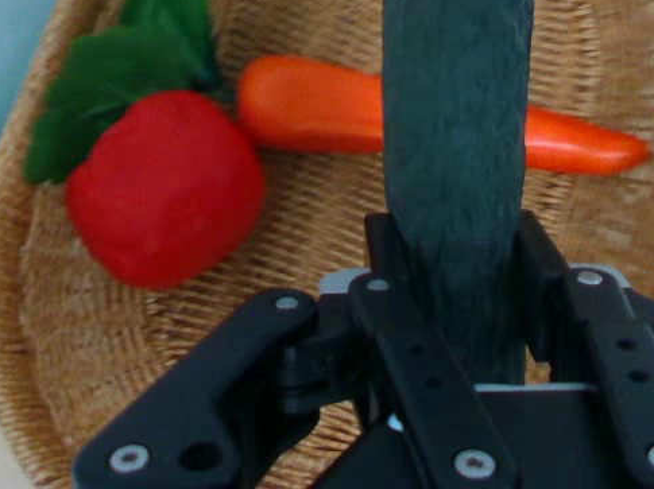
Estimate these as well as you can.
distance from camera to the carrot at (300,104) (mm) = 338
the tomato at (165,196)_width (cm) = 7.5
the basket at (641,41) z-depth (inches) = 13.8
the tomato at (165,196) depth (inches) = 12.1
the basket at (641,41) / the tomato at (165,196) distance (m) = 0.211
